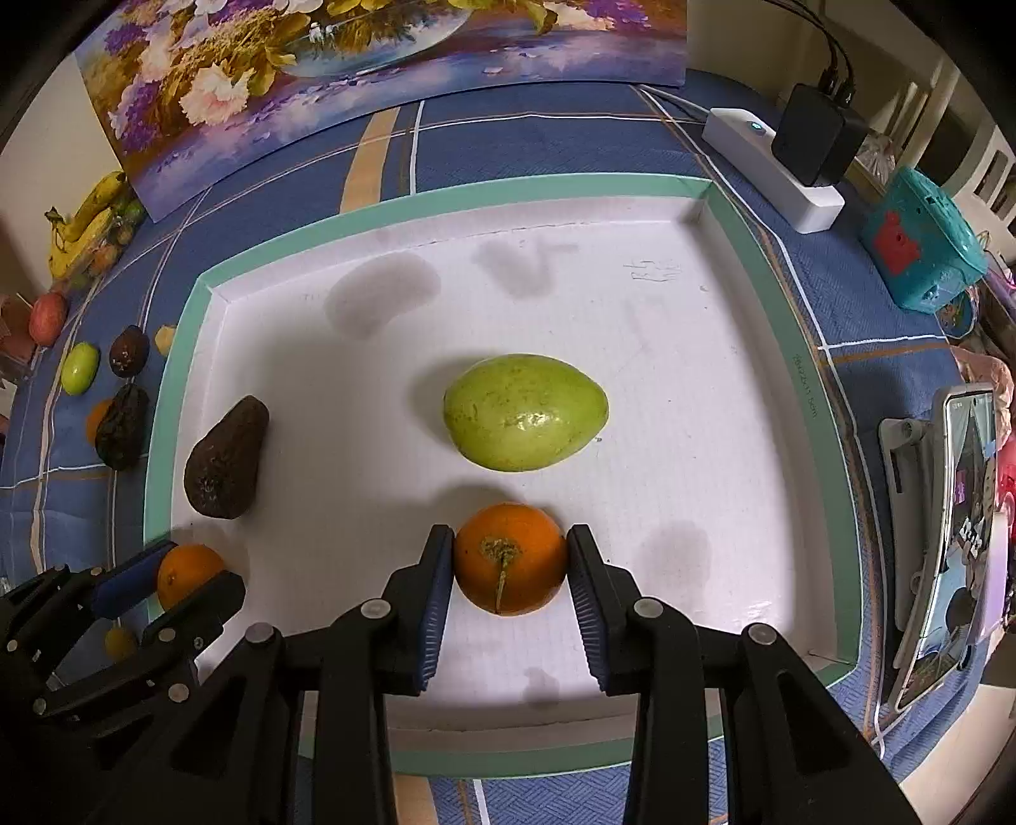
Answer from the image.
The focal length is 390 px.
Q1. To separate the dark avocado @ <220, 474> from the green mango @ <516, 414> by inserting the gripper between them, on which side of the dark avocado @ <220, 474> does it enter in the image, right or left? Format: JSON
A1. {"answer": "right"}

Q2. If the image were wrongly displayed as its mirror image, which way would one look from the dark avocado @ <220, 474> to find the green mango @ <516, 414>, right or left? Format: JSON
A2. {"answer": "left"}

